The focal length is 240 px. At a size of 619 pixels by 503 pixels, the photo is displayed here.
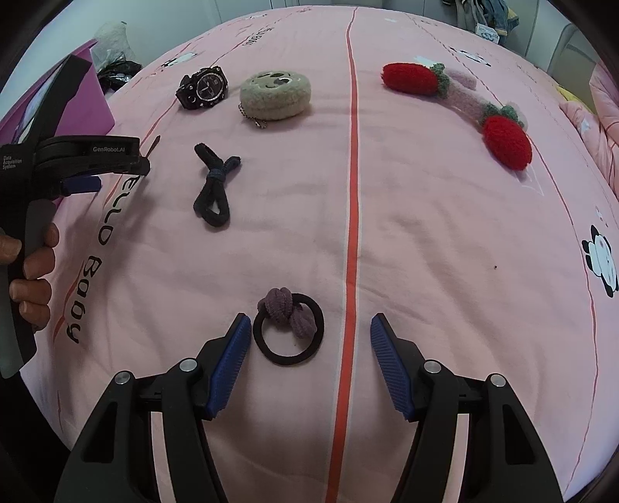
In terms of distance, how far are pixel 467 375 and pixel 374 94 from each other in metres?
0.269

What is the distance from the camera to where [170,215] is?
0.518 feet

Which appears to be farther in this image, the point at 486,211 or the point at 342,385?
the point at 486,211

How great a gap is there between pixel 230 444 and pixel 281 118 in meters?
0.247

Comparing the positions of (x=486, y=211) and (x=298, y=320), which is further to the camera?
(x=486, y=211)

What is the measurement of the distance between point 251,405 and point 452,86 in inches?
13.27

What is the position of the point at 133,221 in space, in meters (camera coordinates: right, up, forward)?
(-0.152, 0.036, 0.161)

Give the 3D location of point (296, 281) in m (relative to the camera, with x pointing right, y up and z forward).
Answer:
(-0.008, -0.009, 0.131)

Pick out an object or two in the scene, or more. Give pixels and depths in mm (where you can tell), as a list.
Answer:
- dark knotted hair tie [214, 188]
- mauve knot [280, 305]: 114 mm

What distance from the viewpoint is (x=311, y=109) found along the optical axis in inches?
7.77

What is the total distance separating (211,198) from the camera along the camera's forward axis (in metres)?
0.152

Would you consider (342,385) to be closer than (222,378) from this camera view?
No

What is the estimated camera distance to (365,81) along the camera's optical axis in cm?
22.3

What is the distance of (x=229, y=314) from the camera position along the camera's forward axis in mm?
125

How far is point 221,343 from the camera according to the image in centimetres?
9.1

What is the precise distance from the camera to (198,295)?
131 millimetres

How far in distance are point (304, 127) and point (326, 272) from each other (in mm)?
137

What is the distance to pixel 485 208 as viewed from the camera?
0.139m
